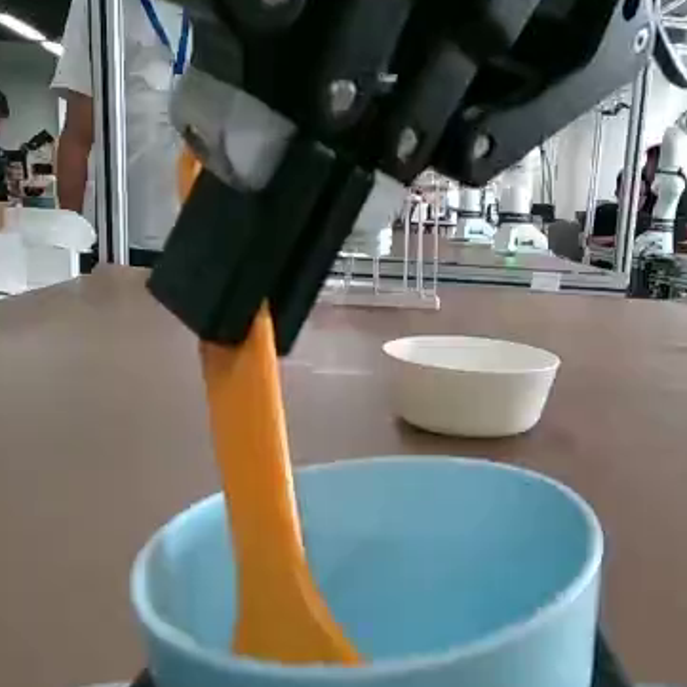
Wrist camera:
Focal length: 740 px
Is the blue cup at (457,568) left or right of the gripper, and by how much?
Around 1.2 centimeters to the right.
